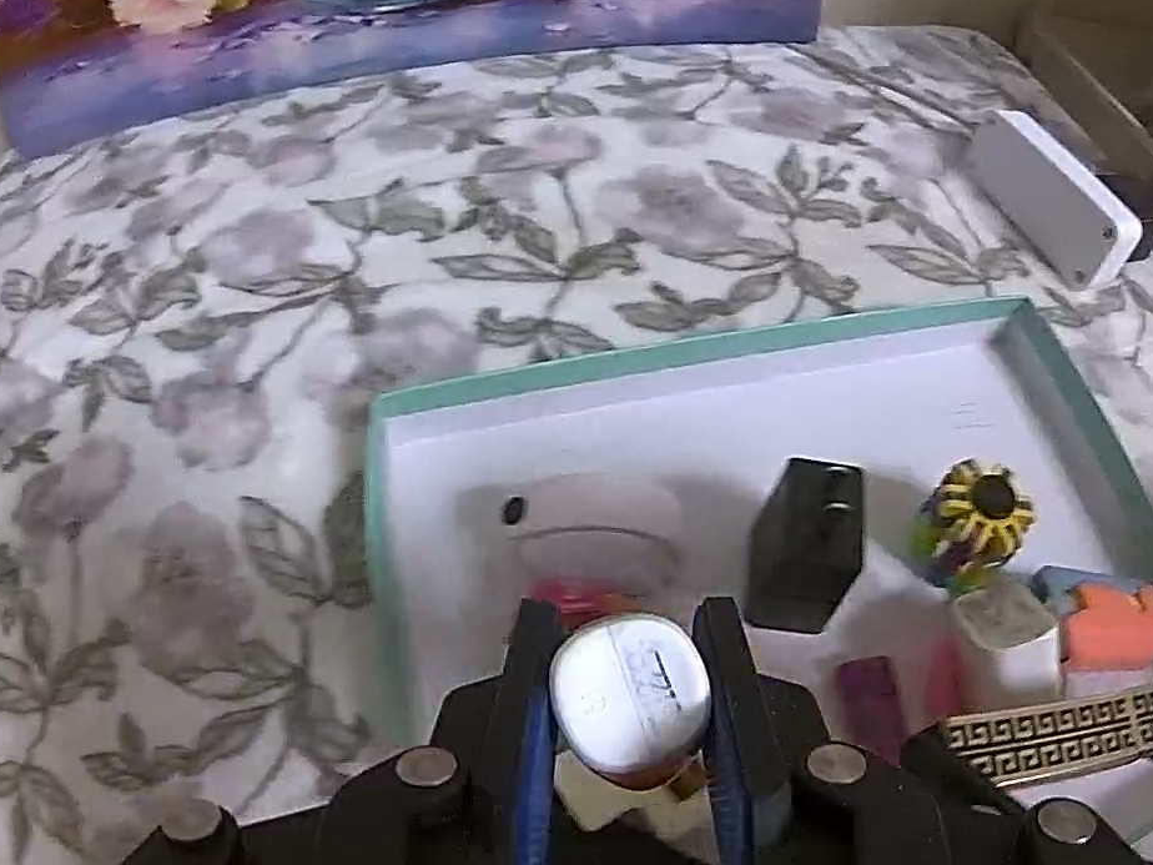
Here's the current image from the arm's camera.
Operator: Looking from the camera, where would a wedge on the white cap at column 632, row 690 stop it from drifting sideways into the gold patterned bar, left or right?
Robot: right
Operator: Suppose two copies of the gold patterned bar slid sideways at the same speed in opposite directions. Which way, right or left, is the one that exits the photo first going?
Robot: right
Operator: To get the floral cloth at column 0, row 538 more centred, should the arm rotate the camera a bit right?
Robot: no
